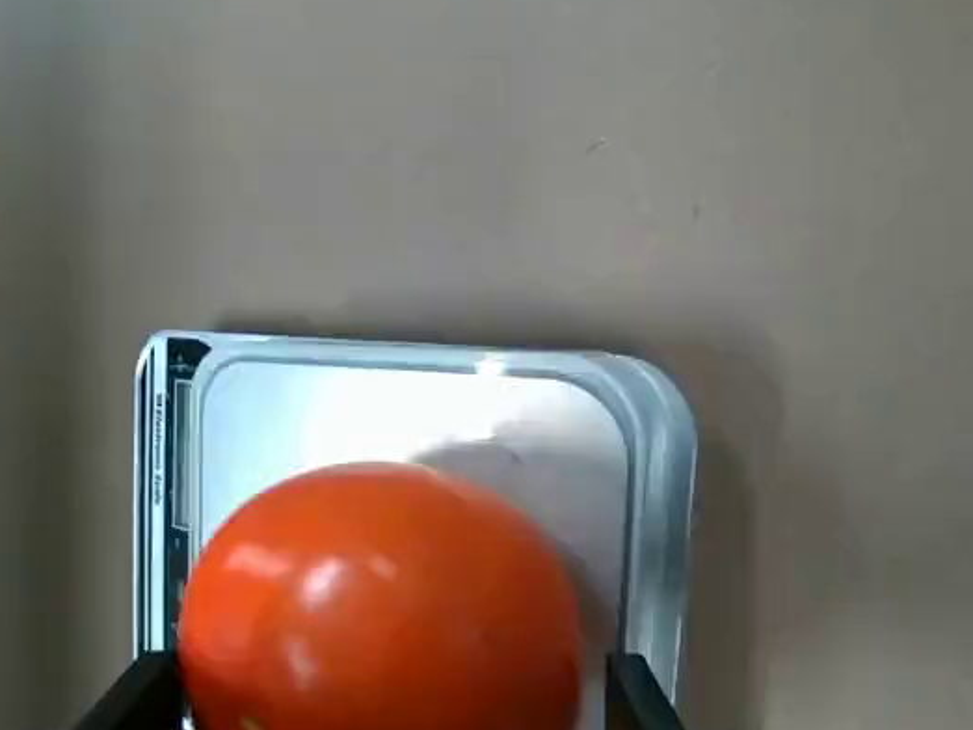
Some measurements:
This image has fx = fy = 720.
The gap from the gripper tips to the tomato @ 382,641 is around 37 mm.
